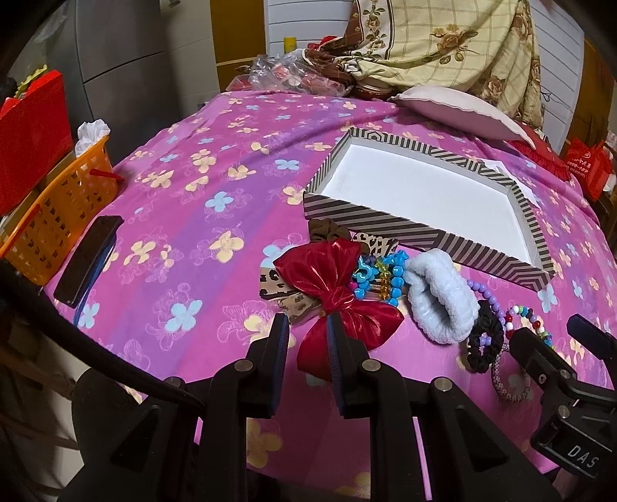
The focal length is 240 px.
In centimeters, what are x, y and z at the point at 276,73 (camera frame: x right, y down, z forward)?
(-13.1, -74.9, 73.8)

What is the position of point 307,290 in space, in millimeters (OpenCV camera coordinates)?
(-1, 24, 181)

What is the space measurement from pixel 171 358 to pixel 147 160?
48.0cm

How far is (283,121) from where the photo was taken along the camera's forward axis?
1.634 ft

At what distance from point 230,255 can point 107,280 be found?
17.8 centimetres

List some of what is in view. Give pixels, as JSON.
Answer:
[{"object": "dark flat case", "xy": [88, 258]}]

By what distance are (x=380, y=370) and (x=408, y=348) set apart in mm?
126

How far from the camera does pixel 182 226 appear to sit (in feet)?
0.895

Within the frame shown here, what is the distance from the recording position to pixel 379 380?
0.226 ft

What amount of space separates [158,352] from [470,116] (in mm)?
751

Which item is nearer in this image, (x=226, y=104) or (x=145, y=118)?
(x=226, y=104)

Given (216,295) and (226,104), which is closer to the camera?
(216,295)

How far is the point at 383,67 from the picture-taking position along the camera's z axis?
66.9 centimetres

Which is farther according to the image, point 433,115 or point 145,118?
point 145,118

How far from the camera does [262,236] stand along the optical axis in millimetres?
259

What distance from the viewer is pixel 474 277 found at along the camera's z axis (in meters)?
0.220

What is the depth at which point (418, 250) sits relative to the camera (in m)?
0.243

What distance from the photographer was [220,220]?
276 mm
